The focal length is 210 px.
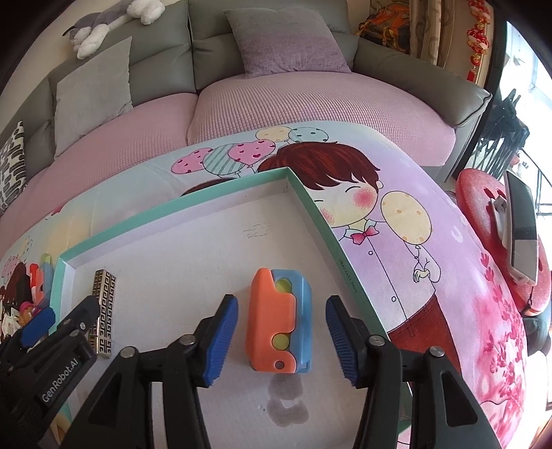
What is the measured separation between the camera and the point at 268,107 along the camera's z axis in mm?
367

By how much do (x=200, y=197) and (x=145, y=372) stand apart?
15.8 centimetres

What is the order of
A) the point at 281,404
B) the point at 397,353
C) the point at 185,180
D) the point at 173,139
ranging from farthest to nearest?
1. the point at 173,139
2. the point at 185,180
3. the point at 281,404
4. the point at 397,353

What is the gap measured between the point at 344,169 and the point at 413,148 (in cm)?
38.7

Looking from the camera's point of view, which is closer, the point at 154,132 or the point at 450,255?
the point at 450,255

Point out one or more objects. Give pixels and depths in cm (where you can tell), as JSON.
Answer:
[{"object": "tray", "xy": [307, 202], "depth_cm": 17.6}, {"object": "red stool", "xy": [500, 238]}, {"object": "gold box", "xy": [103, 312], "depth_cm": 13.1}]

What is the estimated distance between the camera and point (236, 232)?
18.9 cm

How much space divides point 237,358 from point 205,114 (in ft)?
1.58

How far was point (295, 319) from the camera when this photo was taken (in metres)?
0.13

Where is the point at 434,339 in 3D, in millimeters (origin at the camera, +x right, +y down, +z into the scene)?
(123, 76, 123)

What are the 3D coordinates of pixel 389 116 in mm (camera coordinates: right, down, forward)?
(264, -307, 395)

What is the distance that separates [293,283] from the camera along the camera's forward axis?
0.461 ft

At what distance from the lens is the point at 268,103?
37.4 cm

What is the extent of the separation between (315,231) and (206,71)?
844 millimetres

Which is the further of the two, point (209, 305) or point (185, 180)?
point (185, 180)

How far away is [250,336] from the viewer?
12.3 cm

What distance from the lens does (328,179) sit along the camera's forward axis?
0.724 ft

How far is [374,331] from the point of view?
12.1 centimetres
